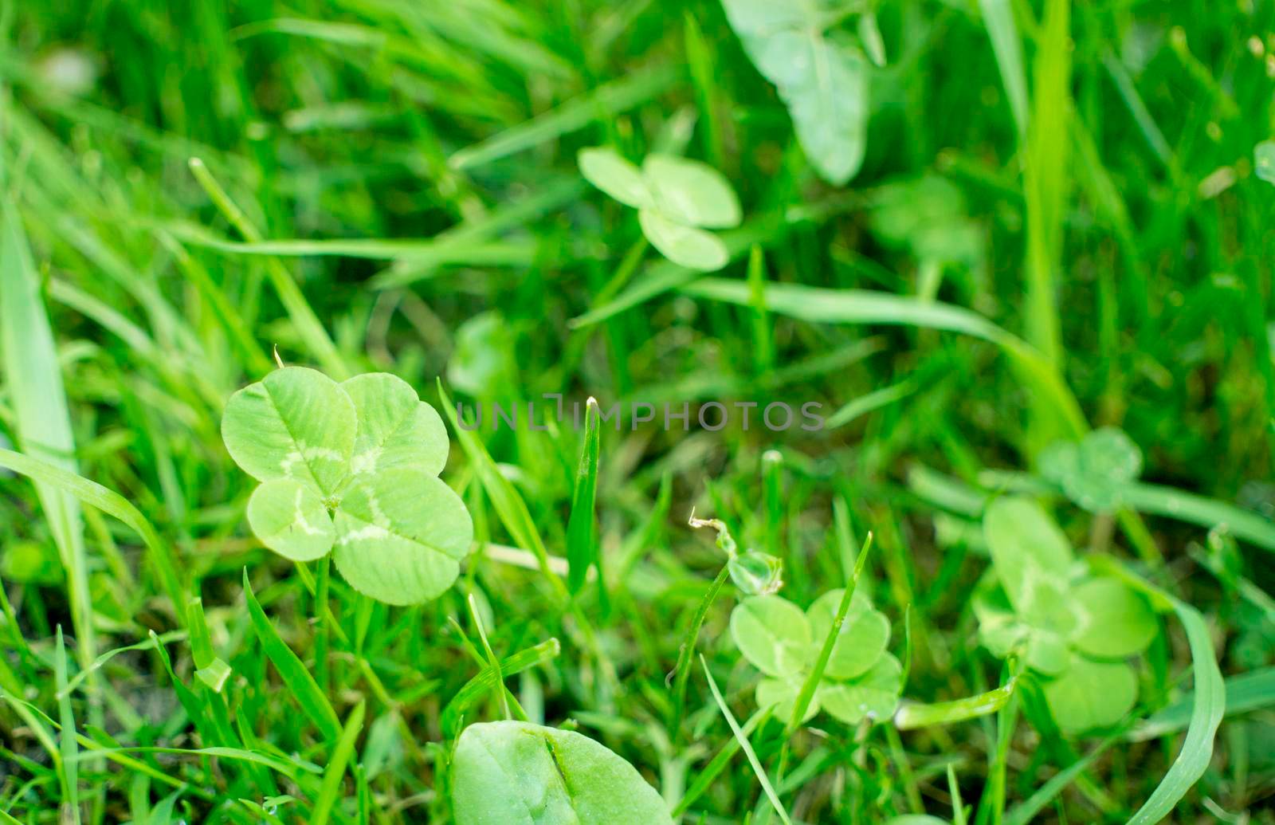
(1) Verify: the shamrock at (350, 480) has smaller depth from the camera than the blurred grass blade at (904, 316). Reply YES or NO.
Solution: YES
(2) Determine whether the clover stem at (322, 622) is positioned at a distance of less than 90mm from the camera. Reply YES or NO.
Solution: NO
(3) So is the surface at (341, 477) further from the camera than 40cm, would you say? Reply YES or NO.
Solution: NO
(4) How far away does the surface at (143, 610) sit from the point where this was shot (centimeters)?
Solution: 22.1cm
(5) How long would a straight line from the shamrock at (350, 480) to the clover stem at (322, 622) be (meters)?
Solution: 0.020m
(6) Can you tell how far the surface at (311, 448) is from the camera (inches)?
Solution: 7.5in
